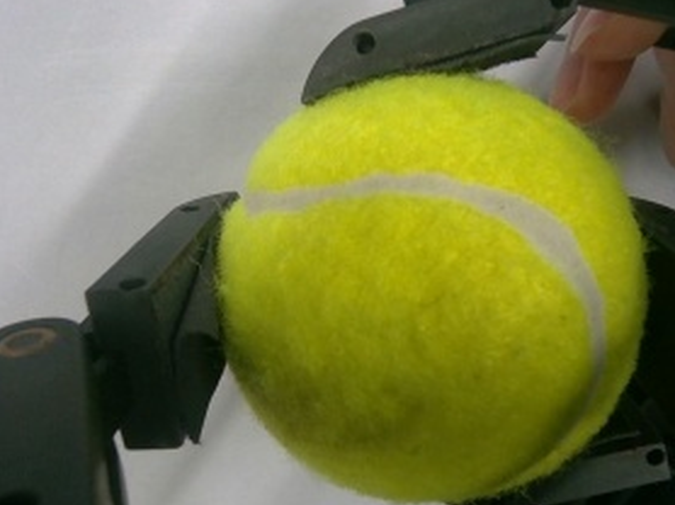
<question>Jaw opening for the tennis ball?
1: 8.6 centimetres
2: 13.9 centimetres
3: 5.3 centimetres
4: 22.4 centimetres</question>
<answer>3: 5.3 centimetres</answer>
